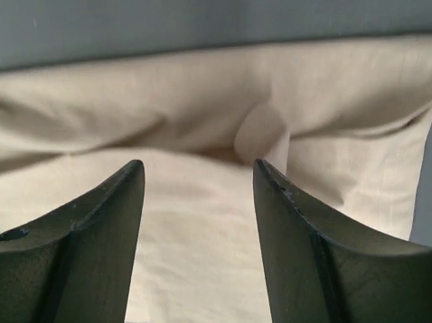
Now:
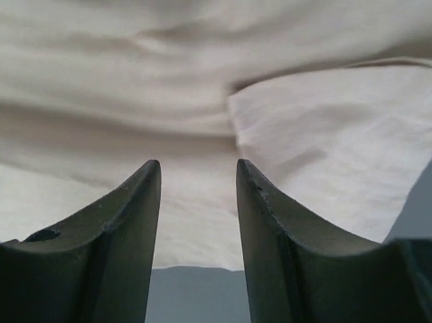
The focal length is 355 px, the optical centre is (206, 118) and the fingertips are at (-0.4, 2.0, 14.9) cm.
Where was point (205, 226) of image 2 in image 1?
[209, 294]
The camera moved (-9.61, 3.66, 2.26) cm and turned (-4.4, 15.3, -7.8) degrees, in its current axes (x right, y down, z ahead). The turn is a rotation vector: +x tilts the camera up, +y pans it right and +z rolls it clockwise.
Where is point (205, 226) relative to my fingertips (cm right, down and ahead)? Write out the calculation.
In image 1: (209, 294)
Lens distortion: small
With the camera's turn undone = (209, 294) rotated by (4.4, -15.3, 7.8) degrees = (91, 260)
Shift in x = 91 - 205 = -114 px
Pixels from centre = 91 - 206 = -115 px
Depth = (focal length * move right - pixels from centre * move ahead) / shift = (355 * (-9.61) - (-115) * 2.26) / (-114) = (-3411.55 - (-259.9)) / (-114) = -3151.65 / (-114) = 27.6 cm
Right of the camera = (x - centre x) * depth / focal length = (205 - 206) * 27.6 / 355 = -0.1 cm
Down from the camera = (y - centre y) * depth / focal length = (226 - 118) * 27.6 / 355 = 8.4 cm
From the fingertips = (right, down, depth) - fingertips = (-0.1, 8.4, 27.6) - (-0.4, 2.0, 14.9) = (0.3, 6.4, 12.7) cm
Would closing now pinch that exact spot? no
